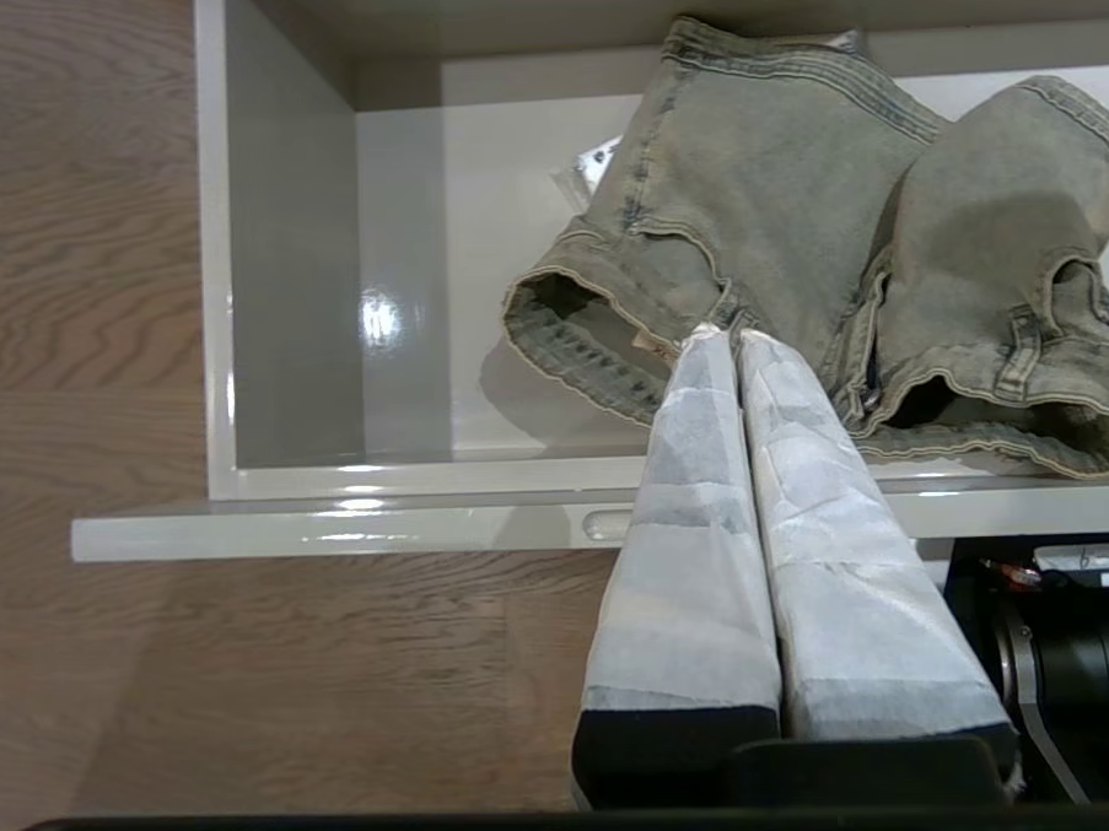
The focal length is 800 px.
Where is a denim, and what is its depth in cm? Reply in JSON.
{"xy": [808, 231], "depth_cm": 45.4}
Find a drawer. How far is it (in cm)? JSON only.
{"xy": [280, 253], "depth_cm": 41.1}
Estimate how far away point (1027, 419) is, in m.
0.347
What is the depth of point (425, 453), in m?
0.495
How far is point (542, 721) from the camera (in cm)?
85.4
